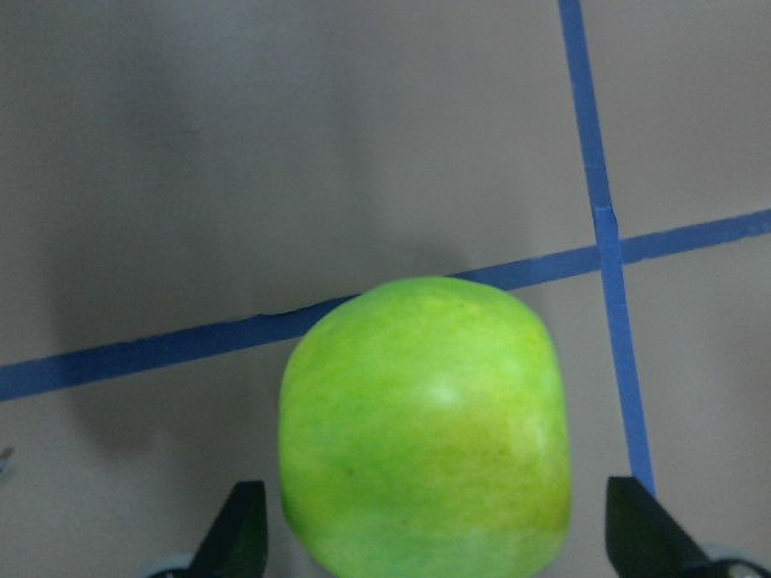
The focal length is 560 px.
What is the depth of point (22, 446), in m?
0.161
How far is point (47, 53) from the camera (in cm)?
16.2
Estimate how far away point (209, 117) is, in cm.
17.5
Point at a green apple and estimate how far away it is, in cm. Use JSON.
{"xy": [424, 452], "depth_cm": 11.5}
